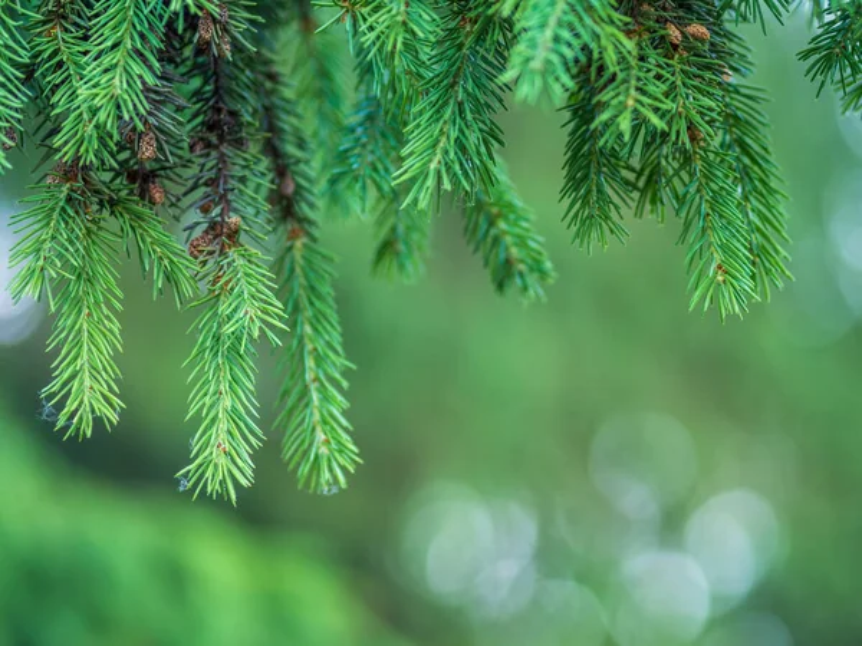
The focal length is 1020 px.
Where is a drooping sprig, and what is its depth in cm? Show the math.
Position in the image: (305, 309)
Edge pixels: (270, 55), (326, 490)
Span in the image = √((326 − 270)² + (490 − 55)²) = 439 px
Physical span ≈ 18.0 cm
Distance = focal length × physical span ÷ span in the image = 1020 × 18.0 ÷ 439 = 41.8 cm
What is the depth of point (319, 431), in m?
0.389
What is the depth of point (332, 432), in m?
0.390
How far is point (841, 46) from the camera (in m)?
0.348
